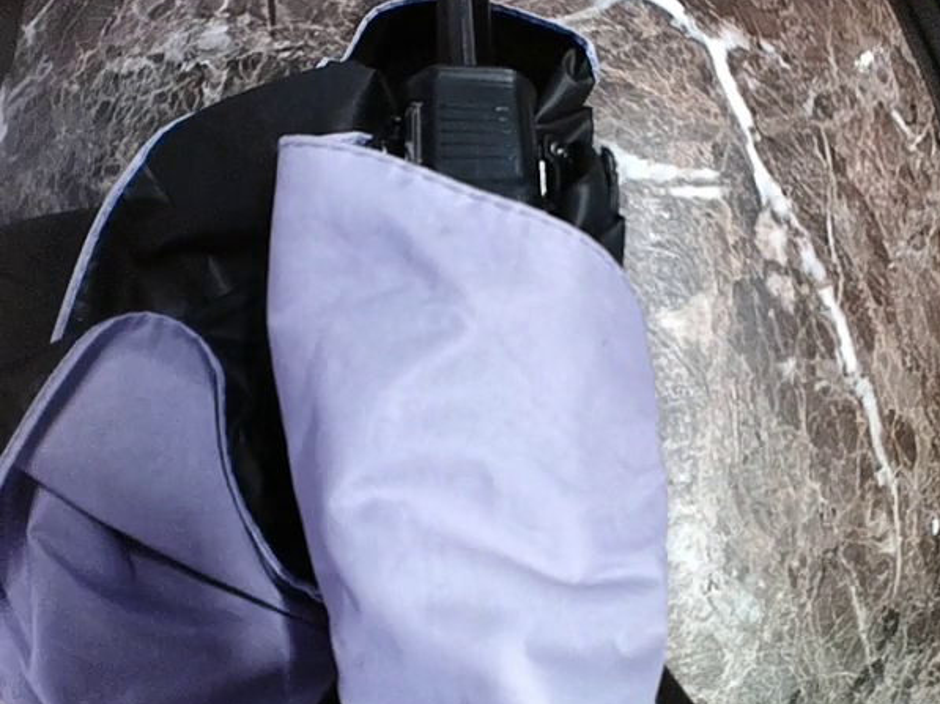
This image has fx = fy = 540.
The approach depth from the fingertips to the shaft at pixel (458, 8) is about 29 millimetres.
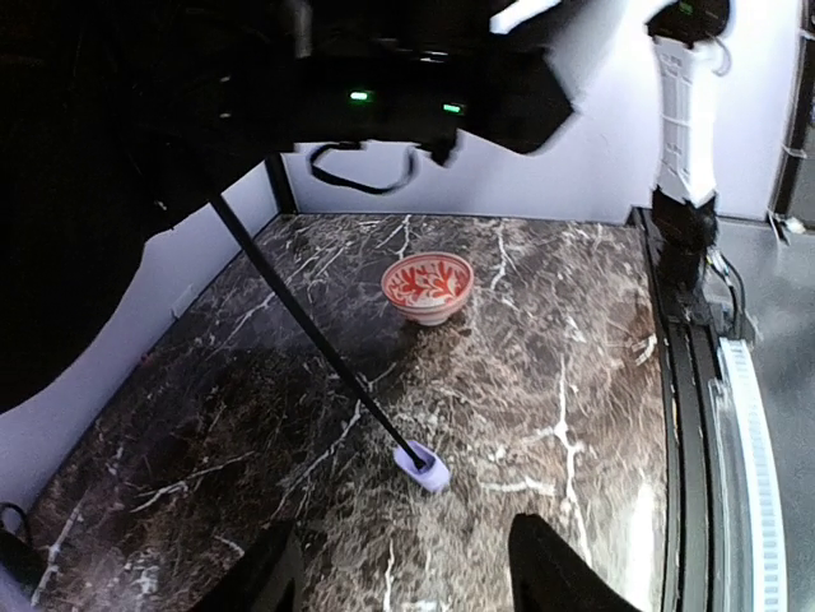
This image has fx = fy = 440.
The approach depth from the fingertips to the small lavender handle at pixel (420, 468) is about 224 millimetres.
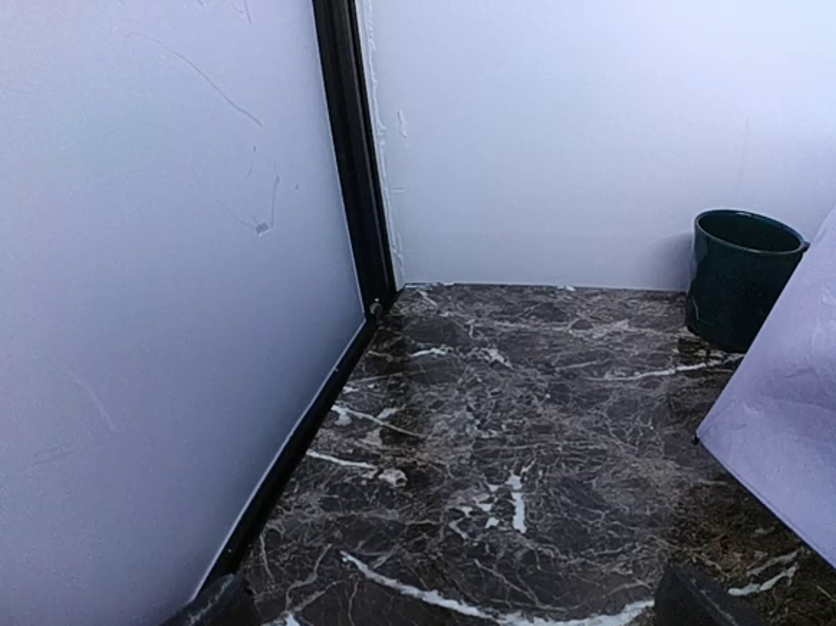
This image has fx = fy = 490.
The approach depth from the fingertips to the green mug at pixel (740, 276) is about 230 millimetres.
